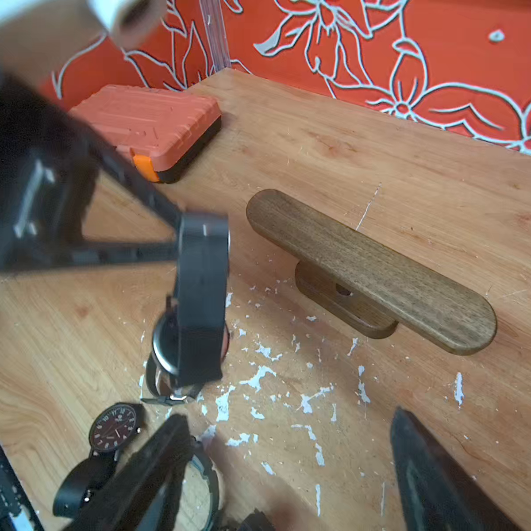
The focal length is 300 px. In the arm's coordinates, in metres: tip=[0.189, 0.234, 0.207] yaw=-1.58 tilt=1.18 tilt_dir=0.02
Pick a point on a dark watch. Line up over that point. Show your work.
Dark watch: pixel (116, 426)
Spot straight below the gripper: (307, 494)
Gap right in the image ≈ -0.170 m
Gap up in the image ≈ 0.044 m
Image right, in the arm's axes = (cos(yaw), sin(yaw)) = (cos(-1.58), sin(-1.58)) = (-0.009, -1.000)
Image up, in the arm's axes = (-sin(yaw), cos(yaw)) = (1.000, -0.009)
Move = gap right × image right + gap up × image up = -0.170 × (-0.009, -1.000) + 0.044 × (1.000, -0.009) = (0.046, 0.170) m
New position = tip + move = (0.189, 0.234) + (0.046, 0.170) = (0.235, 0.404) m
Length of the move = √(0.046² + 0.170²) = 0.176 m
Lined up already (within 0.02 m)? 0.176 ≥ 0.02, so no
